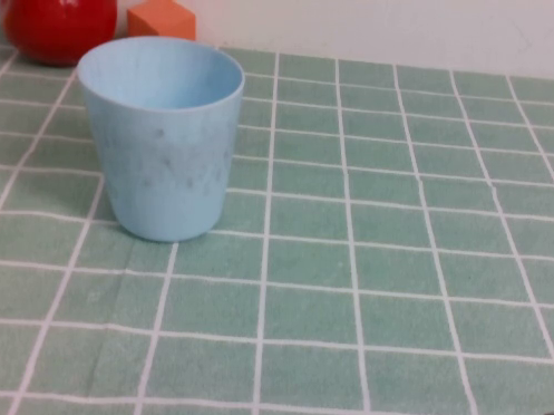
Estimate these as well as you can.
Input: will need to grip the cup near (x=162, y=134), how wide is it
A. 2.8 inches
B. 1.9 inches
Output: A
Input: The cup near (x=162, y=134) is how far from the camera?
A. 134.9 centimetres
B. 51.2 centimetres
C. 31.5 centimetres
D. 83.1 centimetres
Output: C
